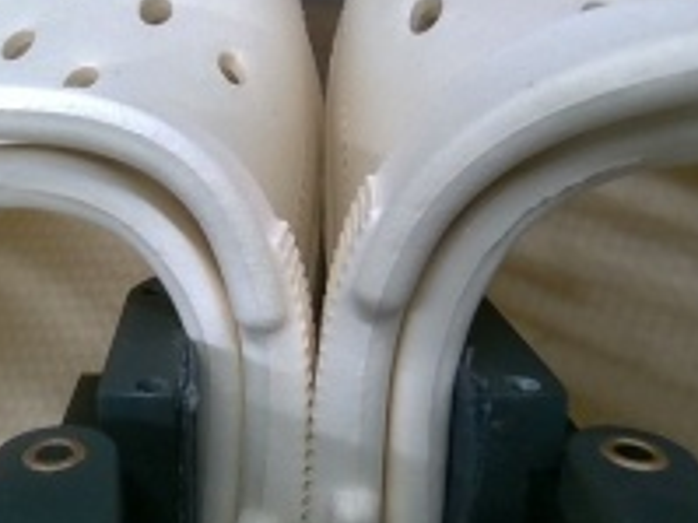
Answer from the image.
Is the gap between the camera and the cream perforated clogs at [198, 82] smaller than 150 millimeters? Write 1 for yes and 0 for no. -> 1
